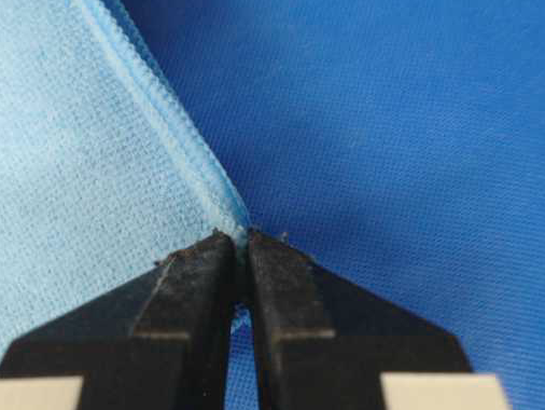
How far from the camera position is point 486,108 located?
0.199 m

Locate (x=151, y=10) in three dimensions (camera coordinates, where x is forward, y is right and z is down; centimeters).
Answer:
(20.9, -3.6, -5.8)

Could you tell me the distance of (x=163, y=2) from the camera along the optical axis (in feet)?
0.688

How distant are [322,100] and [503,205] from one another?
0.057 metres

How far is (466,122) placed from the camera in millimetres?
198

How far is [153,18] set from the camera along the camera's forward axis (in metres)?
0.208

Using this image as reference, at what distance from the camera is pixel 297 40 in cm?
20.5

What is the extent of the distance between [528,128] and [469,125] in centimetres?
1.6

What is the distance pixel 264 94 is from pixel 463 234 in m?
0.068

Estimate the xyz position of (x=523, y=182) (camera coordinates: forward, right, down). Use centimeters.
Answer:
(19.3, 6.8, -0.6)

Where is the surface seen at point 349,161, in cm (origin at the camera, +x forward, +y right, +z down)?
(19.6, 2.1, -1.2)

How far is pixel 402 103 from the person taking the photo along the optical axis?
20.0cm

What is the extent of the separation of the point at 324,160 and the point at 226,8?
5.5 centimetres

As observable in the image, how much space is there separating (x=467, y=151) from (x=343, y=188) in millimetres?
36

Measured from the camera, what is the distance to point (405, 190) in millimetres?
194

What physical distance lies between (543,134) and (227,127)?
0.088 meters

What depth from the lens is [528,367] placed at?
7.12 inches

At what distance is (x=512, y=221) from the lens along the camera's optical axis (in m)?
0.190
